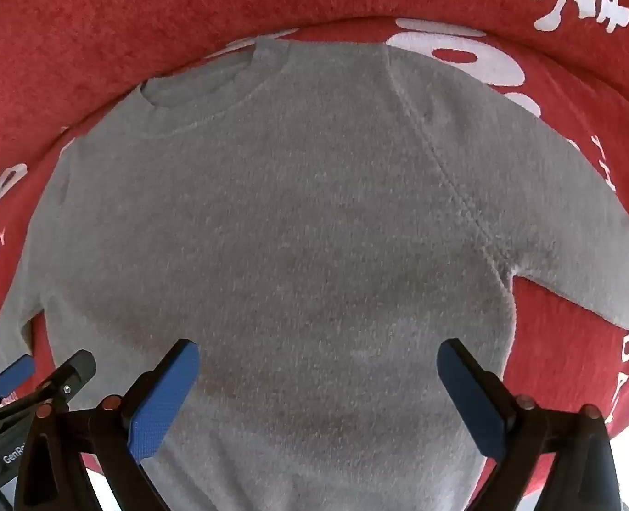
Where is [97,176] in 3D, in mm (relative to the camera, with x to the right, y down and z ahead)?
(-215, -79, 210)

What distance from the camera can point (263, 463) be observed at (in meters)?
0.18

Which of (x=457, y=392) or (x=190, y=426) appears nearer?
(x=457, y=392)

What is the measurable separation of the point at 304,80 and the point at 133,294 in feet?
0.70

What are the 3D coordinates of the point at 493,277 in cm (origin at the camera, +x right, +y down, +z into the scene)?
(11.5, 1.4, 15.5)

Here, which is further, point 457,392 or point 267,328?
point 267,328

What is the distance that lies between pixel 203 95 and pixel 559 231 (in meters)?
0.31

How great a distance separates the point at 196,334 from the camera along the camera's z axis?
0.593ft

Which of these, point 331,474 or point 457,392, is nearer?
point 457,392

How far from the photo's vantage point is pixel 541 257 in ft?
0.50

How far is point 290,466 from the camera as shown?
177 millimetres

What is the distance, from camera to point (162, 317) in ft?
0.61

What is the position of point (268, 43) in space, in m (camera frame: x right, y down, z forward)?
(-0.041, -0.188, 0.195)

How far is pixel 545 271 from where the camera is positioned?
0.15m

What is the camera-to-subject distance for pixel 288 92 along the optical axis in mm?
186

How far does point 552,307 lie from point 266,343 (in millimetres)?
206

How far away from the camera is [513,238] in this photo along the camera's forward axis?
0.511ft

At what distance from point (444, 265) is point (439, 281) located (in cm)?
1.1

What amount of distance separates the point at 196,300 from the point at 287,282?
0.223 ft

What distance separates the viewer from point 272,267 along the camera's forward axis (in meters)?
0.17

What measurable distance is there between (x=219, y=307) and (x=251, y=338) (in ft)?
0.10
